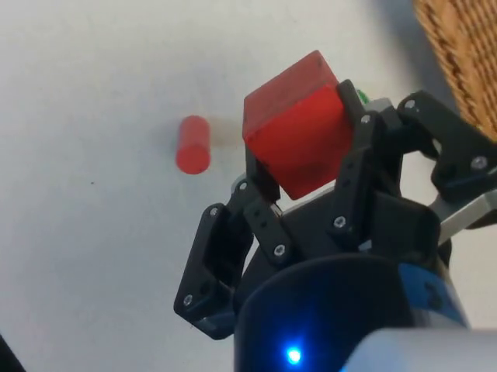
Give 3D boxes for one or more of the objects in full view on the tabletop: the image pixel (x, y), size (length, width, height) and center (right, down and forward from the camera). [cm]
1. red cylinder: [193, 148], [2.8, 2.5, 6.0], [-4.7, -3.8, 41.3] cm

